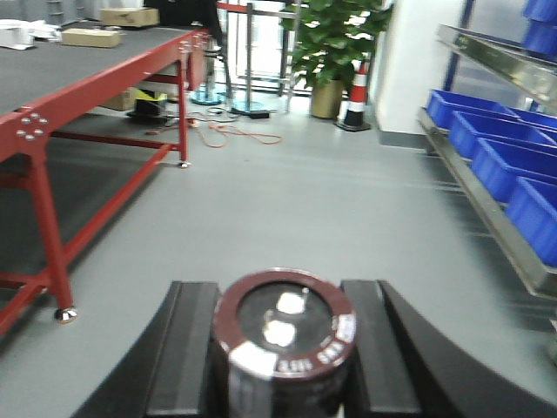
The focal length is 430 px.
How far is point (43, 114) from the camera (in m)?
1.28
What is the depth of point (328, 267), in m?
1.86
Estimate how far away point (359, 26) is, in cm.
324.4
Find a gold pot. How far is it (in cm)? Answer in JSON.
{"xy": [325, 96], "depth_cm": 344.4}
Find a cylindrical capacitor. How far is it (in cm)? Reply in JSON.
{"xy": [285, 324], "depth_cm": 9.3}
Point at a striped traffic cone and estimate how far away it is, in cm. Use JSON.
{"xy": [352, 124], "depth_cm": 335.4}
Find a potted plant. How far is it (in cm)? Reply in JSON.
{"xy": [339, 30], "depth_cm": 322.3}
